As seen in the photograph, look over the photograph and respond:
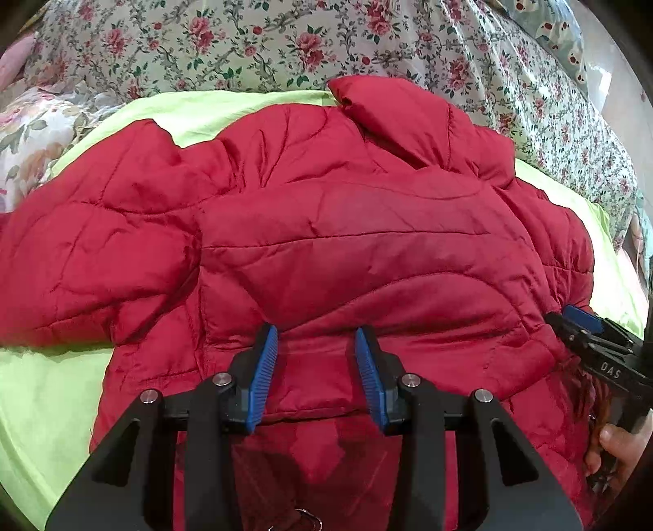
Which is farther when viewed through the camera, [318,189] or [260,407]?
[318,189]

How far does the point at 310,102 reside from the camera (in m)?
0.258

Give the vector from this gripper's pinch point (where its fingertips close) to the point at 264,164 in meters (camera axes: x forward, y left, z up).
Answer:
(0.031, 0.035, 0.105)

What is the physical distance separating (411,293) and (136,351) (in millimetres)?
135

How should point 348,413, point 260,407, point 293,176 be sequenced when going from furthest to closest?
point 293,176 > point 348,413 > point 260,407

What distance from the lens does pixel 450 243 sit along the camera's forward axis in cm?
10.9

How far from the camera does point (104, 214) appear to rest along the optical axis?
11.3 cm

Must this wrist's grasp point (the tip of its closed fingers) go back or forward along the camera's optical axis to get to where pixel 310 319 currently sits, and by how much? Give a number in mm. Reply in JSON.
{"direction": "back", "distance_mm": 21}

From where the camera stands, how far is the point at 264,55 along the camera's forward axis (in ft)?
0.764

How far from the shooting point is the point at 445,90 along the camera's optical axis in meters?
0.274

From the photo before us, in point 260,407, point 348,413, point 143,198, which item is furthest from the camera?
point 143,198

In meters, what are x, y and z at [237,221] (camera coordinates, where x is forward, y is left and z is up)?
(0.104, 0.033, 0.020)

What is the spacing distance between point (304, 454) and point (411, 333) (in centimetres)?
7.3

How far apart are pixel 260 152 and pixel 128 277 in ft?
0.400

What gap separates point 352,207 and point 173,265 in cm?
9.3

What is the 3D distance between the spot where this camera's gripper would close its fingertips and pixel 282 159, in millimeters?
119

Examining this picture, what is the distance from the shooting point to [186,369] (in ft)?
0.319

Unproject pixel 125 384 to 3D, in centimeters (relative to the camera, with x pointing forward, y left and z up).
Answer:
(8.6, 9.1, -5.6)

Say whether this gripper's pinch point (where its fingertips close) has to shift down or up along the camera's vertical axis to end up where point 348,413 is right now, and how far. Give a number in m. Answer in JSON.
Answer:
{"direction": "down", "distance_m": 0.027}

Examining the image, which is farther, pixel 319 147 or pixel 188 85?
pixel 188 85

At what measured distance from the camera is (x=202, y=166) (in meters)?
0.145

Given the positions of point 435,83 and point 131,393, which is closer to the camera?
point 131,393

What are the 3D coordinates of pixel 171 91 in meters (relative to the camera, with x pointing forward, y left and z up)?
(0.252, 0.207, 0.253)

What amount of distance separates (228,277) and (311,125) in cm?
15.7

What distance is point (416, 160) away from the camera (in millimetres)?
209

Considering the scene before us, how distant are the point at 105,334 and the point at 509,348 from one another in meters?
0.225

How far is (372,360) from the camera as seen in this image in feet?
0.281
